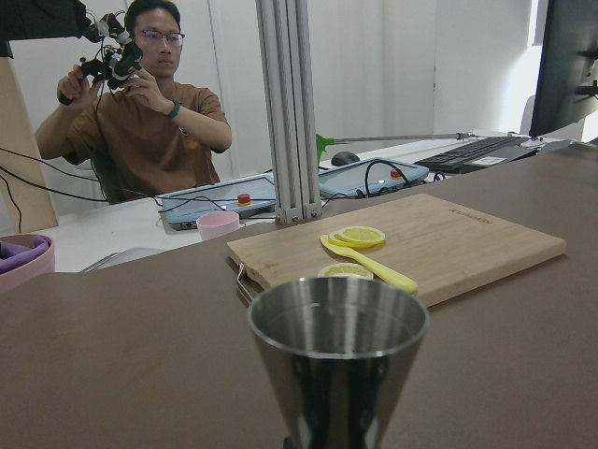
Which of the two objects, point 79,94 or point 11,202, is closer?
point 11,202

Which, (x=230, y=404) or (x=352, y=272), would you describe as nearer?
(x=230, y=404)

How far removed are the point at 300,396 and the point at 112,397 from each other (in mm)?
287

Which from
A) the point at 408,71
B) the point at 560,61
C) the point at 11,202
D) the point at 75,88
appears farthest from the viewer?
the point at 408,71

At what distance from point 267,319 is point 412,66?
8.344 feet

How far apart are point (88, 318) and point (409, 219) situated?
16.07 inches

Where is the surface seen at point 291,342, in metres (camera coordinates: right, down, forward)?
(-0.003, 0.035, 0.133)

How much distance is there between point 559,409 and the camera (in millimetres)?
292

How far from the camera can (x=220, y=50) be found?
95.01 inches

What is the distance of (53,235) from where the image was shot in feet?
3.323

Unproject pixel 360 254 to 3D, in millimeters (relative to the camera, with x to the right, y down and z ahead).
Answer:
(67, 31, 478)

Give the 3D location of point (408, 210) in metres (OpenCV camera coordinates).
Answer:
(0.155, -0.023, 0.618)

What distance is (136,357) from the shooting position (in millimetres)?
381

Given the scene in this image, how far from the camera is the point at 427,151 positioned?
4.849 ft

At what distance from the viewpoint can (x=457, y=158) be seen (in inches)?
49.12

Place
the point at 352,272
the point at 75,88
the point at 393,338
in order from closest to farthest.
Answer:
the point at 393,338, the point at 352,272, the point at 75,88

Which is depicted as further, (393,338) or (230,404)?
(230,404)

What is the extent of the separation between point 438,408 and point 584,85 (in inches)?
43.04

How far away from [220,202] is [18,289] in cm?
54.2

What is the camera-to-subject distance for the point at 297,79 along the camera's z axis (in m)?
0.586

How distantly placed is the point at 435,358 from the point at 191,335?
8.60 inches

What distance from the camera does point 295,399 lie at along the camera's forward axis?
11.0 centimetres

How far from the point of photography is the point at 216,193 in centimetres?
111.2
